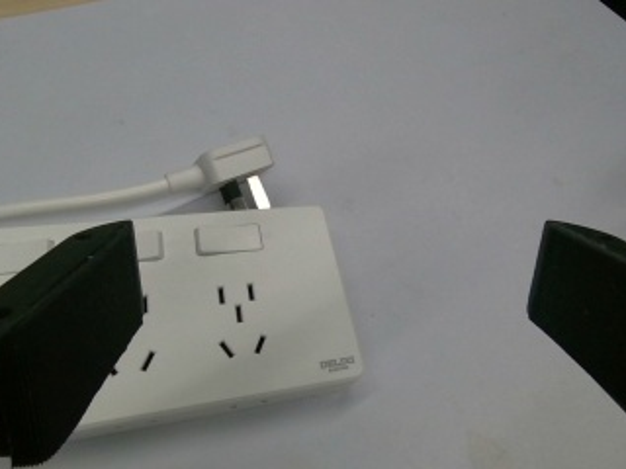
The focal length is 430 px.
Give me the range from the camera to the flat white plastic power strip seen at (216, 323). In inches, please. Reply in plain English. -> Roughly 6.9 in from the viewpoint.
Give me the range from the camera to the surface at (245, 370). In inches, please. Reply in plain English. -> Roughly 6.6 in from the viewpoint.
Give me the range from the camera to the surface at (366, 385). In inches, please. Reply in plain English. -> Roughly 7.8 in from the viewpoint.
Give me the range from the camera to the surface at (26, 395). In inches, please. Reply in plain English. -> Roughly 2.4 in from the viewpoint.
